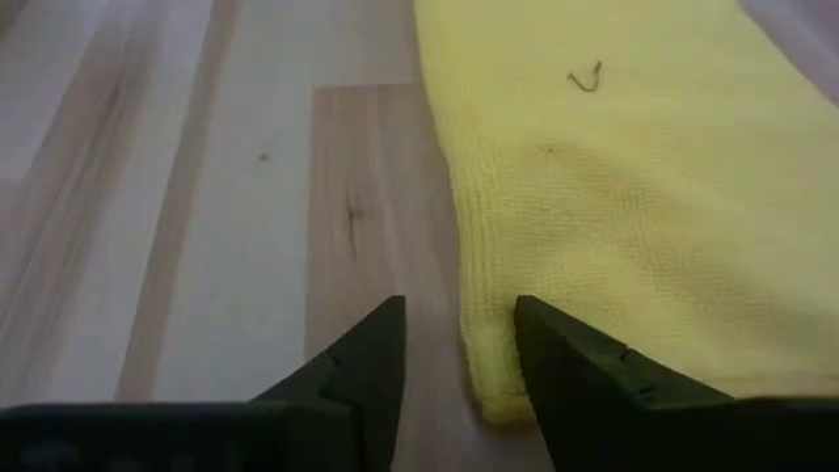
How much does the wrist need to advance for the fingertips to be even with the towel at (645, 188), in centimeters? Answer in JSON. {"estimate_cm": 2.2}
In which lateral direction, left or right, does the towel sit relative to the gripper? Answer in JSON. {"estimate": "right"}
